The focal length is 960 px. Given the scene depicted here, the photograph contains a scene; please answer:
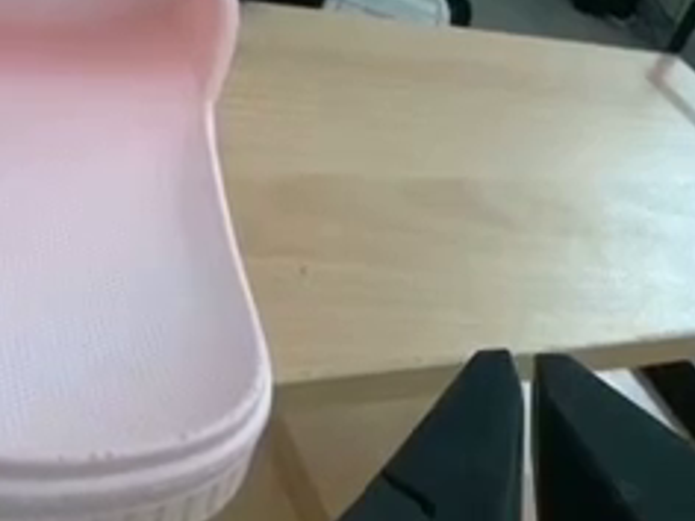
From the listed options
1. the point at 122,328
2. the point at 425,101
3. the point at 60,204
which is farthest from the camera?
the point at 425,101

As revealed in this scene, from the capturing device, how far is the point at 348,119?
0.337 meters

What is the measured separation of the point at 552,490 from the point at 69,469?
3.83 inches

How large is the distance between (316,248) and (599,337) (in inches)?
3.46

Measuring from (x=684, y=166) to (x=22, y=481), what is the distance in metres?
0.314

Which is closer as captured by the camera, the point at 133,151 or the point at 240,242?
the point at 133,151

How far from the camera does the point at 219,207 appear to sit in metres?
0.231

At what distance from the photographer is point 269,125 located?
318mm

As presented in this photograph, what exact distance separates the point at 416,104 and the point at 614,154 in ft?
0.282

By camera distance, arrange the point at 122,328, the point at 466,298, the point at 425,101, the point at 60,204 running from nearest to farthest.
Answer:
1. the point at 122,328
2. the point at 60,204
3. the point at 466,298
4. the point at 425,101

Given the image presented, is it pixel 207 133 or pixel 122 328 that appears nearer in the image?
pixel 122 328

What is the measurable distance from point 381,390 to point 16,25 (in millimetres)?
126

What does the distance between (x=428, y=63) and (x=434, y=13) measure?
275 mm

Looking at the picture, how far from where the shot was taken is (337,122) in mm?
333

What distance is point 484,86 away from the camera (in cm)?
39.2

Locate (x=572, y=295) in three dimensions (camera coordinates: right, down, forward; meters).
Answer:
(0.071, 0.011, 0.295)

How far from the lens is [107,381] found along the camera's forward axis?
0.584 feet

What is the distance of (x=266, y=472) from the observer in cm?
39.8

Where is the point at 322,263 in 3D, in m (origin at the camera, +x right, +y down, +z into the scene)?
(-0.006, 0.001, 0.270)

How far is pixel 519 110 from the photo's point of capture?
0.385m

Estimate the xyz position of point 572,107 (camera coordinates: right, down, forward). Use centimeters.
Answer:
(9.8, -6.6, 40.4)

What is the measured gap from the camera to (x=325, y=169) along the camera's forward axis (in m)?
0.307

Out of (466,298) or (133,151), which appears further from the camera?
(466,298)
